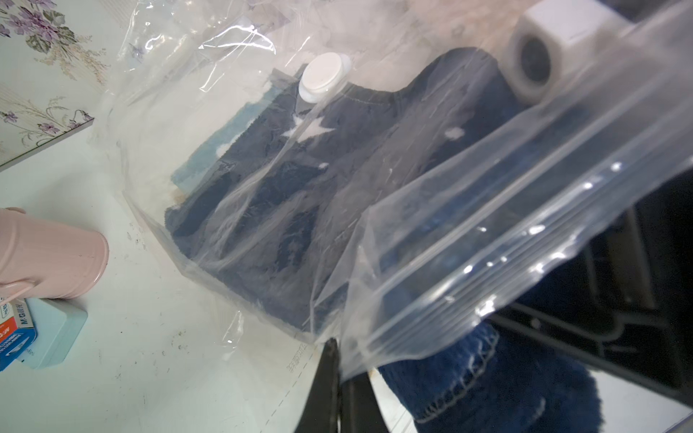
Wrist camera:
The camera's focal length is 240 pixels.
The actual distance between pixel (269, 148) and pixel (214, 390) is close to 268 millimetres.
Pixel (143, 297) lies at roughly 320 millimetres from the camera.
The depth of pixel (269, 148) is 274 millimetres.
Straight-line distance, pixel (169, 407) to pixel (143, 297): 130 millimetres.
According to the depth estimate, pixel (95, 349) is 308 millimetres from the camera.
